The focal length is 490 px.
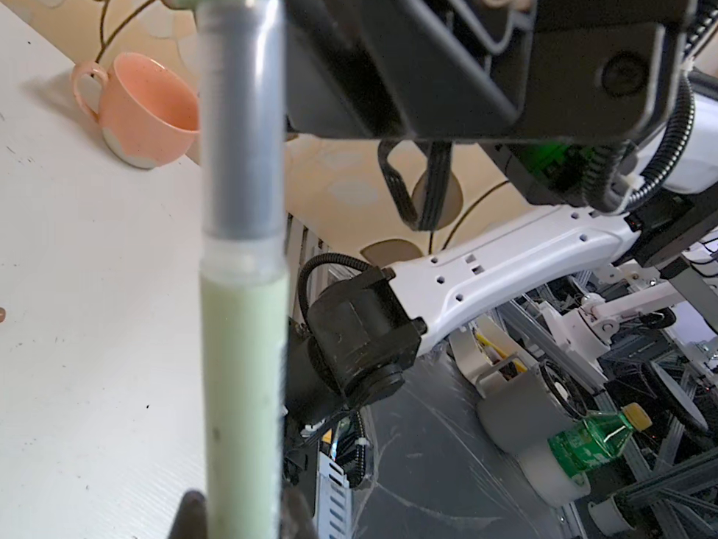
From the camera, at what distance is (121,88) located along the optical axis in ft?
1.425

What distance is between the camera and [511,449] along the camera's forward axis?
765 mm

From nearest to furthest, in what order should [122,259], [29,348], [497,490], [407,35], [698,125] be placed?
[407,35]
[29,348]
[698,125]
[122,259]
[497,490]

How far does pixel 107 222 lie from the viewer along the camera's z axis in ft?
1.392

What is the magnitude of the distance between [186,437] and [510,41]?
1.146 ft

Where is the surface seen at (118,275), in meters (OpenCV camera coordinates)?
(-0.213, 0.005, 0.400)

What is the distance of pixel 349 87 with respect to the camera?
0.103 meters

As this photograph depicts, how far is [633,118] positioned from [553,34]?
21 mm

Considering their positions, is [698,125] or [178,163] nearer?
[698,125]

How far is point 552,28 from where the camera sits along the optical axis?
0.110 meters

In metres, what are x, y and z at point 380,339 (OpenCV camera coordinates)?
(0.012, 0.049, 0.392)

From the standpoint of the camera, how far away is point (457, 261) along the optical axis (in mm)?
429

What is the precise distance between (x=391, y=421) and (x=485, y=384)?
0.804ft

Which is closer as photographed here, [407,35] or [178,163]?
[407,35]

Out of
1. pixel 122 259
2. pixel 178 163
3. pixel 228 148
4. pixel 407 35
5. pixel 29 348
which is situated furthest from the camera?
pixel 178 163

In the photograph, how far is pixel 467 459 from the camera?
68.0 cm

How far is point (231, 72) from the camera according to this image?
0.052 m

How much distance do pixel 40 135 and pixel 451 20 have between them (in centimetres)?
47.1

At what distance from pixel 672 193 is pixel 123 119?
1.533 feet

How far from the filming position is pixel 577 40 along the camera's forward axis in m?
0.107

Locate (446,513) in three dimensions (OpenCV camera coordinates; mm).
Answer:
(83, 239, 572)

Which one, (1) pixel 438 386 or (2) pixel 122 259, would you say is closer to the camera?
(2) pixel 122 259

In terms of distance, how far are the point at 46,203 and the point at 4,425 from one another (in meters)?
0.194
